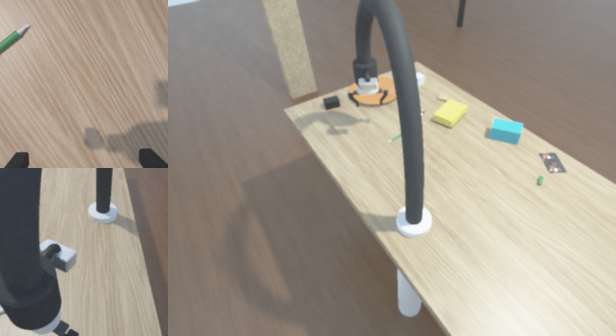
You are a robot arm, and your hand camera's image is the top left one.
(1) Camera distance of the spot at pixel [141, 15]? I need it in inches. Number only.
Solution: 7.3
(2) Where along the depth axis is the spot at pixel [16, 14], counting from the camera? I need it in inches. Number only.
Solution: 7.1
(3) Depth estimate for the spot at pixel [11, 83], please. I need it in inches. Number only.
Solution: 7.5
(4) Can you measure the spot at pixel [141, 15] to the spot at pixel [16, 14]? I need it in inches. Number only.
Solution: 5.2
